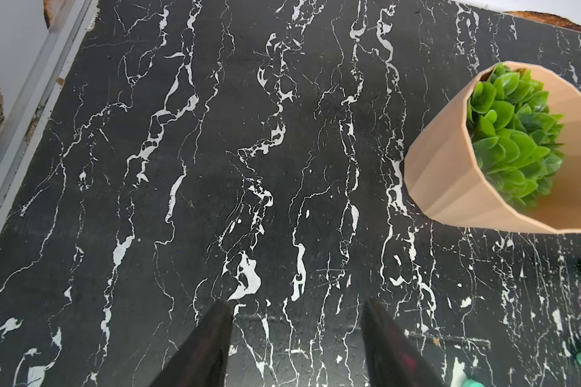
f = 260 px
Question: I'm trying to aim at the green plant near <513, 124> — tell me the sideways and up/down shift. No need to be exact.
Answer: 16 cm to the right, 3 cm up.

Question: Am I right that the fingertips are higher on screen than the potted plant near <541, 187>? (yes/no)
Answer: No.

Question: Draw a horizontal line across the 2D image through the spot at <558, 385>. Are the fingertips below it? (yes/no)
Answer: No.

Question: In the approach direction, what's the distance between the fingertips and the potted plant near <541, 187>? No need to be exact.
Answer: Around 12 cm.

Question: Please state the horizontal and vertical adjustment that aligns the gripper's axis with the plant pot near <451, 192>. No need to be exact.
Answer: 13 cm to the right, 3 cm down.

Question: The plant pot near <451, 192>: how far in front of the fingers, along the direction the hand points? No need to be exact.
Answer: Around 13 cm.

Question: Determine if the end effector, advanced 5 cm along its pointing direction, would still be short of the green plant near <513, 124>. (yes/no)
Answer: Yes.

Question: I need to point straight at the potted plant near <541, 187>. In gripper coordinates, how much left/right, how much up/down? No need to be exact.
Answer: 20 cm to the right, 2 cm down.

